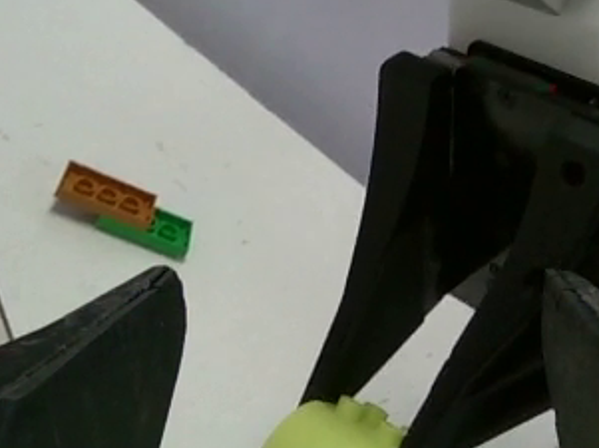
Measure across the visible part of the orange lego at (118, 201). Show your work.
Real span: about 6.5 cm
Opposite edges: (63, 179), (155, 217)
Span in pixels = sqrt((155 - 63)^2 + (217 - 179)^2) = 100 px
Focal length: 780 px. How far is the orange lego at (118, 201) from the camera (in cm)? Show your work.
Depth = focal length * real span / span in pixels = 780 * 6.5 / 100 = 50.7 cm
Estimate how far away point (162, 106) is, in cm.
68.2
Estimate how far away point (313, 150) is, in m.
0.774
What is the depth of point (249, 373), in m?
0.512
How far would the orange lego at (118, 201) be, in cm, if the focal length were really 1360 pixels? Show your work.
Depth = focal length * real span / span in pixels = 1360 * 6.5 / 100 = 88.4 cm
